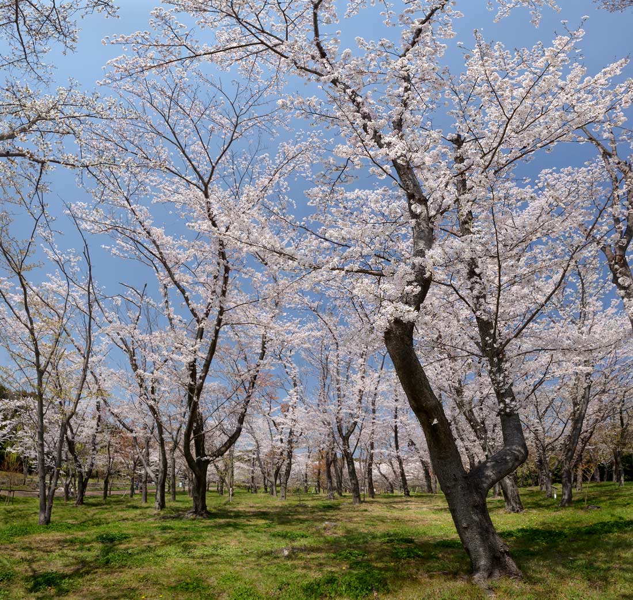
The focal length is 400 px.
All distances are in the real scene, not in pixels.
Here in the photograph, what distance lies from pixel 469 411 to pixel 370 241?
23.5 feet

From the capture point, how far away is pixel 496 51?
5.99 metres

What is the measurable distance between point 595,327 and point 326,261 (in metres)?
11.5

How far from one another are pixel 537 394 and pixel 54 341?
16.8 meters

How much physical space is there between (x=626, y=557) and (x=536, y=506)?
1012 cm

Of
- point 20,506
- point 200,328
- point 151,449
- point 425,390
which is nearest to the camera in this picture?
point 425,390

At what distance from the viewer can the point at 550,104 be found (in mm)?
5719

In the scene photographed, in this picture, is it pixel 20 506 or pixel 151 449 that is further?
pixel 151 449

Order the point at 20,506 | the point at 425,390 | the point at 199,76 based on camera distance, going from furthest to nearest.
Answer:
the point at 20,506
the point at 199,76
the point at 425,390

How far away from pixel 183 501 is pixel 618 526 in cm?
1980

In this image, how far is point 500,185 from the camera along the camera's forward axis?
645 cm

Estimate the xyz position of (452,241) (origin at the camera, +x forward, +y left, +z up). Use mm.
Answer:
(7191, -2433, 1055)

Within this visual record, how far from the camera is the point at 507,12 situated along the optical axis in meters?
6.40

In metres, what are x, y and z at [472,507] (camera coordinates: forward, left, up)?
(5.54, -2.15, -2.87)

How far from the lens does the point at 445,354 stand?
12672mm

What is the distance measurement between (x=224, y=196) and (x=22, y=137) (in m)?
6.18

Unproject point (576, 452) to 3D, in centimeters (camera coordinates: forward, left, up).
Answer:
(1714, -1110, -651)

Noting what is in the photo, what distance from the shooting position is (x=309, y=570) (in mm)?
6301

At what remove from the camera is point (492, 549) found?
17.8ft

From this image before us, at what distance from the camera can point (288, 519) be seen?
42.1ft

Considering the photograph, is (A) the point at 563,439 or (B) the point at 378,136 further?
(A) the point at 563,439

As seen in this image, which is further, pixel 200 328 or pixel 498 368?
pixel 200 328

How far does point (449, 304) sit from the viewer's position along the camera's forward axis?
30.3ft
